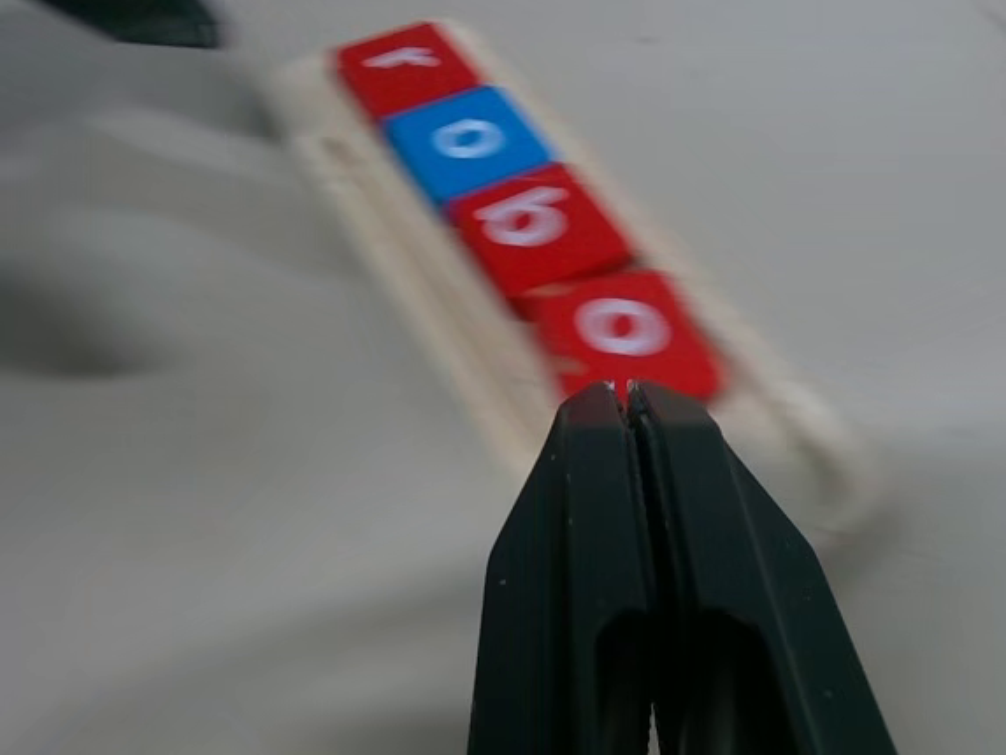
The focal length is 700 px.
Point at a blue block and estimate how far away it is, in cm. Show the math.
Pixel: (466, 141)
Edges: (406, 165), (521, 119)
Apparent size = sqrt((521 - 406)^2 + (165 - 119)^2) = 124 px
Physical size: about 2.8 cm
Distance from the camera = focal length * physical size / apparent size = 700 * 2.8 / 124 = 15.8 cm
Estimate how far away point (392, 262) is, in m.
0.147
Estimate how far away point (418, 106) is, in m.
0.157
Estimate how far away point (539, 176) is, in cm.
14.8
